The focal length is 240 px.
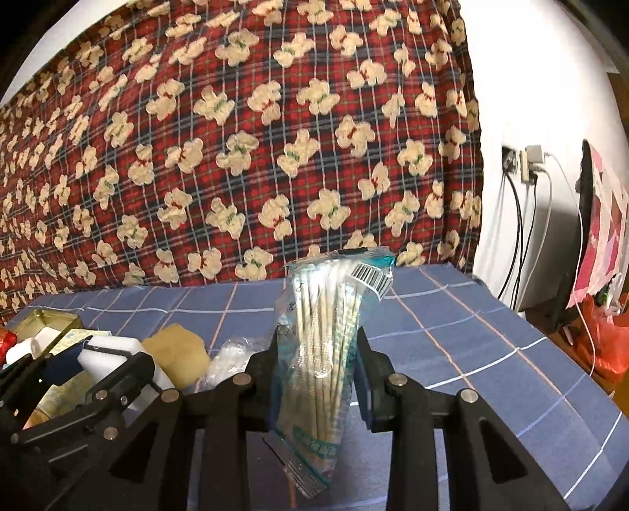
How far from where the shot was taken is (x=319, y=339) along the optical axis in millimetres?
100

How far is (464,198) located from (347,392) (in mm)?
471

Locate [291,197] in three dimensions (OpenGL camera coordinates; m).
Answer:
(-0.045, 0.128, -0.409)

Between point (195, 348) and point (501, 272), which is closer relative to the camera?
point (195, 348)

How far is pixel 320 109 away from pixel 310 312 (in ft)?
1.273

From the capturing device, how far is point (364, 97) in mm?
345

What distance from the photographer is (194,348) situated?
20.9 cm

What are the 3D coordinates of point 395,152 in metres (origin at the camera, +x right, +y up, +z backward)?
(0.147, 0.221, -0.397)

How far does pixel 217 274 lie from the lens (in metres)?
0.443

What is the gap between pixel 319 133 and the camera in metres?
0.370

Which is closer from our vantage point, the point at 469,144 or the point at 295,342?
the point at 295,342

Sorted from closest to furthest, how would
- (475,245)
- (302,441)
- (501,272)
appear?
1. (302,441)
2. (475,245)
3. (501,272)

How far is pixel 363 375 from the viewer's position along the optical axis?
0.271ft

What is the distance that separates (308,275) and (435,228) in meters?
0.436

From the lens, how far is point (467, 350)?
232 millimetres

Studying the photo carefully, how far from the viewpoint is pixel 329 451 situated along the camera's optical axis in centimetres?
7.9

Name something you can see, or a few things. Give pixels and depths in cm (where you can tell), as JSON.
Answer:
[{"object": "tan sponge", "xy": [177, 353], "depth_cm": 19.4}, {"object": "crumpled clear bag", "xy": [232, 353]}]

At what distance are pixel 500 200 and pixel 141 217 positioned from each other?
0.805m
